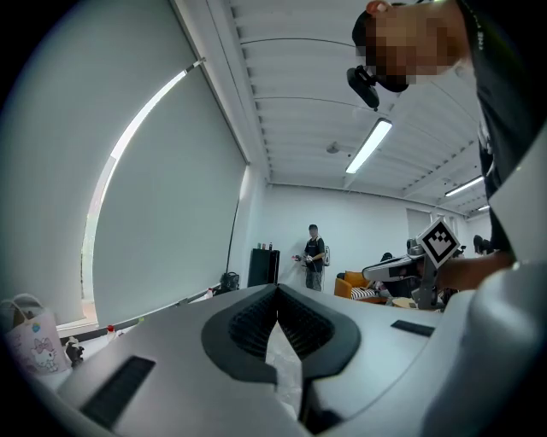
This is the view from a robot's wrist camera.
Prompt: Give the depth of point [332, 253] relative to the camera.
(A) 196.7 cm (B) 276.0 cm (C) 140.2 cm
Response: (B)

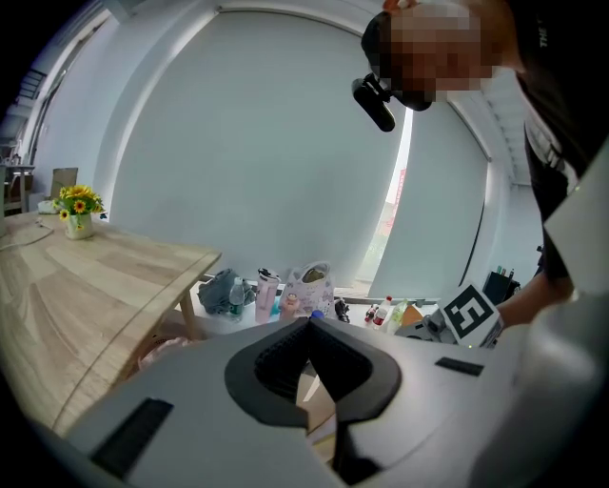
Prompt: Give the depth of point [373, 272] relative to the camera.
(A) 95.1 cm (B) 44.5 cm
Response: (A)

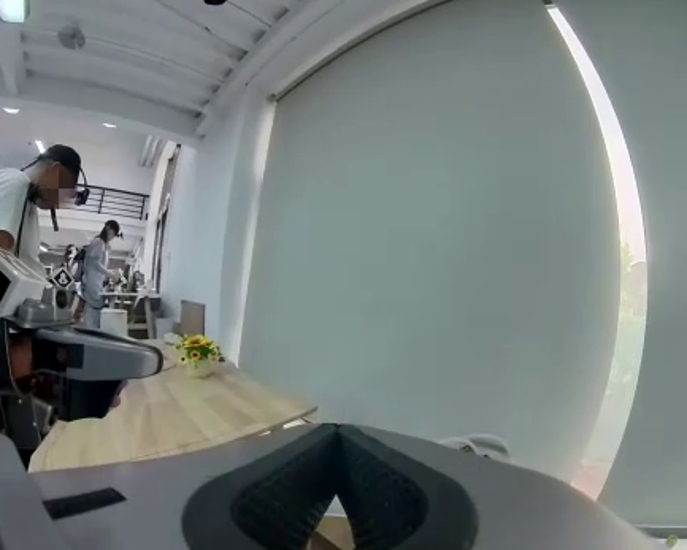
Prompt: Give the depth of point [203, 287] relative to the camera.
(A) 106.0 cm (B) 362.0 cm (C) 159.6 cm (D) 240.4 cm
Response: (C)

